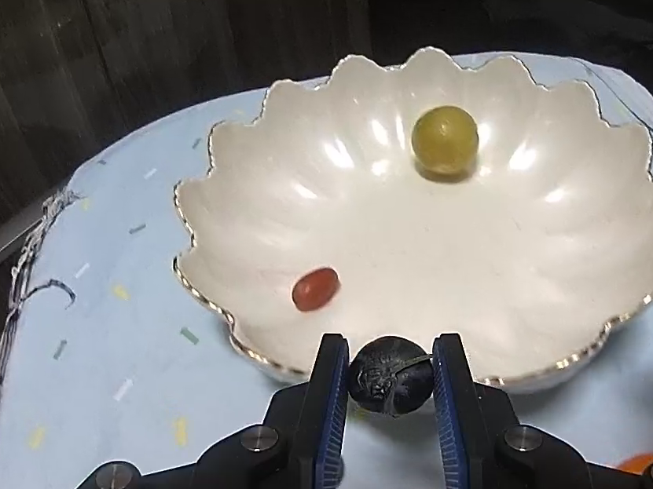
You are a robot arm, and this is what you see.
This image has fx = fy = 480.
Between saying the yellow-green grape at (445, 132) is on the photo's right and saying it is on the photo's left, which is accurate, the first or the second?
the first
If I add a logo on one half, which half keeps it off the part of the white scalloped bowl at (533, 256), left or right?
left
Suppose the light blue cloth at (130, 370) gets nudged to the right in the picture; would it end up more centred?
yes
